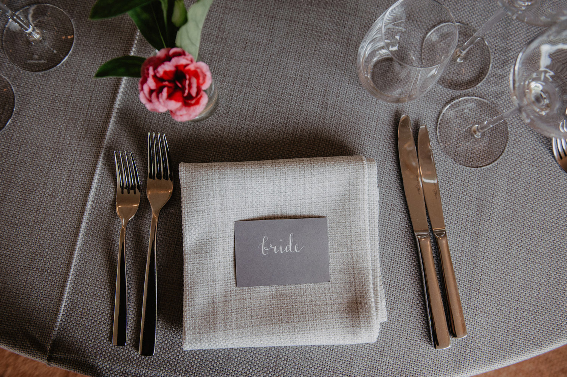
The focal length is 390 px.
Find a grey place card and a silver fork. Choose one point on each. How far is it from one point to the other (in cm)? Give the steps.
Grey place card: at (282, 251), depth ≈ 35.5 cm
Silver fork: at (157, 202), depth ≈ 38.5 cm
Difference across the image ≈ 13.1 cm
Depth difference = 38.5 - 35.5 = 3.0 cm
Straight-line distance = √(difference across the image² + depth difference²) = √(13.1² + 3.0²) = 13.4 cm
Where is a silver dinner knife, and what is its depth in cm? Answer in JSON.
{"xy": [421, 234], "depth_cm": 38.2}
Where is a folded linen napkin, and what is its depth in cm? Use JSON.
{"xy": [290, 302], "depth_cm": 35.4}
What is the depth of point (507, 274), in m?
0.39
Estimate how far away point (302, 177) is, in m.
0.36
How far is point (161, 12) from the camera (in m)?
0.30
